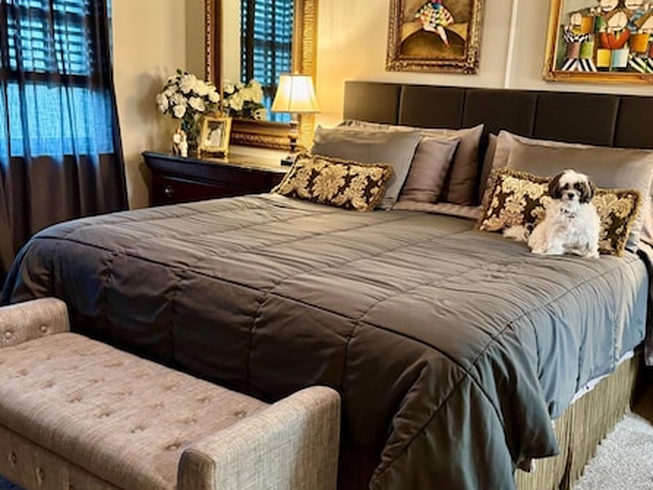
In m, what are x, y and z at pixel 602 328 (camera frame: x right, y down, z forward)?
(0.89, 0.27, 2.13)

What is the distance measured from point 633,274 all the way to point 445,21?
1857 mm

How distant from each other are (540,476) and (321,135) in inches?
85.5

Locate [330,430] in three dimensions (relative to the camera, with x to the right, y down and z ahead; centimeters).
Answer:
(1, 46, 165)

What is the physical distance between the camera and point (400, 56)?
3848 mm

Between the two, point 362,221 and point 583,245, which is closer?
point 583,245

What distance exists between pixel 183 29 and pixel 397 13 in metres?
1.70

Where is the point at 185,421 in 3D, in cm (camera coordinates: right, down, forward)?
(-35, 45, 170)

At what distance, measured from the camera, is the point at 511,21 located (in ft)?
11.3

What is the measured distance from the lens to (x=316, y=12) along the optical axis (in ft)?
13.6

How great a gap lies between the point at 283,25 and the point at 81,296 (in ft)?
8.44

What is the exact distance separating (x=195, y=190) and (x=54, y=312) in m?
2.10

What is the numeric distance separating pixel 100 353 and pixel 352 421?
897mm

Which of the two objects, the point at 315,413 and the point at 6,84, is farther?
the point at 6,84

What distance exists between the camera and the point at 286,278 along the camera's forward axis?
1.96 metres

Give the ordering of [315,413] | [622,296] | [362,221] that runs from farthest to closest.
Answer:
1. [362,221]
2. [622,296]
3. [315,413]

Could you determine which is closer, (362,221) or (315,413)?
(315,413)

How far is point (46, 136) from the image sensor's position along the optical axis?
4.05 m

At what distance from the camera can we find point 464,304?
5.73 ft

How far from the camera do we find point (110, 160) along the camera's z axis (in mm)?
4401

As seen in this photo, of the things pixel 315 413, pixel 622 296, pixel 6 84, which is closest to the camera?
pixel 315 413

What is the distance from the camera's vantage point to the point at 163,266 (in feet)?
7.03

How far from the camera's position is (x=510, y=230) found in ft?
8.81
